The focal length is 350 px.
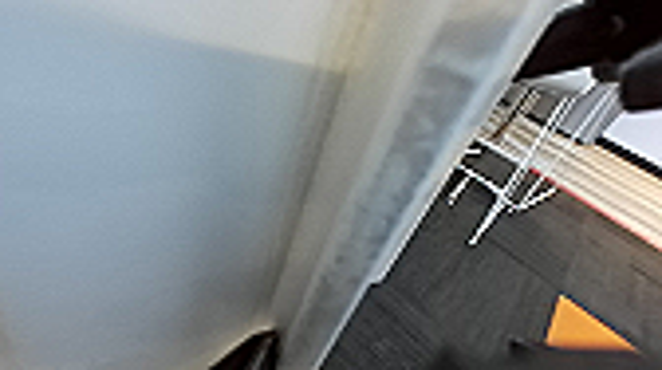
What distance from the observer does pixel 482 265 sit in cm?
164.6

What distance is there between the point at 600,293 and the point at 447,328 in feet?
3.156

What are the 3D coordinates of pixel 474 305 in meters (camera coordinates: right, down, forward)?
(0.610, 0.455, 1.449)

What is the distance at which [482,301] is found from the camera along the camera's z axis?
1.481 m

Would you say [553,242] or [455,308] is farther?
[553,242]

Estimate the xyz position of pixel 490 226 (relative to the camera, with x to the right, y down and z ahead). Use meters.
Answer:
(0.883, 0.171, 1.898)

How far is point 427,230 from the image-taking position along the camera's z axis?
1737 mm

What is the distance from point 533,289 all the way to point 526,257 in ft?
0.682

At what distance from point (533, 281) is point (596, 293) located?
34.9cm

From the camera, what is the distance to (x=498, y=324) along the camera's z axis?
1405 millimetres

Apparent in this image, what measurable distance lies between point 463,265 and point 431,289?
9.90 inches

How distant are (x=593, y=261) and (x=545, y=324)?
70.1 centimetres

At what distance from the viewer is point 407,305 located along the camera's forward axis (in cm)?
136.4

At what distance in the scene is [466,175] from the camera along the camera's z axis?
86.24 inches

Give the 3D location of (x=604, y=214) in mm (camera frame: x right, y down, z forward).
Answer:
(1848, 132, 2331)

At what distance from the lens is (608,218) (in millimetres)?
2313

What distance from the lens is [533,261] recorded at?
1.763m

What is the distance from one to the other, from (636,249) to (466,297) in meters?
1.419

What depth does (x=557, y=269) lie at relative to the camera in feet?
5.801
